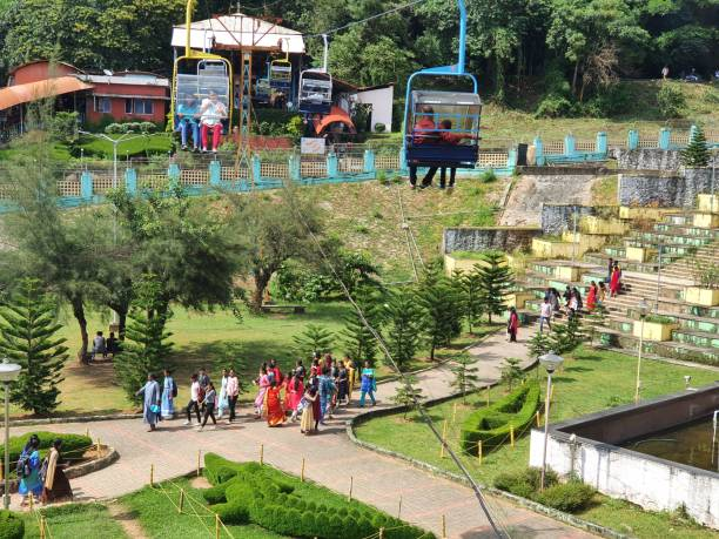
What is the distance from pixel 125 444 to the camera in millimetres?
21031

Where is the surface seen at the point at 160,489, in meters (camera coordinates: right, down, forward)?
(-3.49, 3.85, 18.22)

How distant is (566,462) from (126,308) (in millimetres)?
14290

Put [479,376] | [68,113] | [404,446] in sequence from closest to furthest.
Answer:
[404,446] < [479,376] < [68,113]

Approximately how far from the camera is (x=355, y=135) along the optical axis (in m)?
58.0

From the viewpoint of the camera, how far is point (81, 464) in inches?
765

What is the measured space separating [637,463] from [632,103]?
47.7 metres

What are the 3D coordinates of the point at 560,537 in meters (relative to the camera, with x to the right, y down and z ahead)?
(3.23, 4.29, 16.67)

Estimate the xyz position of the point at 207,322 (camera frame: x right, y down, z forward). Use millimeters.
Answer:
(-5125, 1781, 35031)

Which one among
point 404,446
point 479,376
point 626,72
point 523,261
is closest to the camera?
point 404,446

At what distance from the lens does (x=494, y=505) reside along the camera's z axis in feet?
58.5

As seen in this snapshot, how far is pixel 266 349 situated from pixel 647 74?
45.9m

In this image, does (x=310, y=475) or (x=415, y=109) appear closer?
(x=310, y=475)

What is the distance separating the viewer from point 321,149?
50.5 meters

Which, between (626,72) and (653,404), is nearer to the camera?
(653,404)

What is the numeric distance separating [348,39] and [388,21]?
2.68 metres

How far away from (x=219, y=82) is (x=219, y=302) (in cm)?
1465

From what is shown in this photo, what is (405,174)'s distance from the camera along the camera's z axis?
48688 mm

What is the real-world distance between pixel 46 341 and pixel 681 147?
3513 cm

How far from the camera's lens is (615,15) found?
5969 centimetres

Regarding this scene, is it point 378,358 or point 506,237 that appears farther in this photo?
point 506,237

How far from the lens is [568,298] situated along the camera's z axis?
109 ft

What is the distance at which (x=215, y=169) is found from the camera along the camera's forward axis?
4553 centimetres
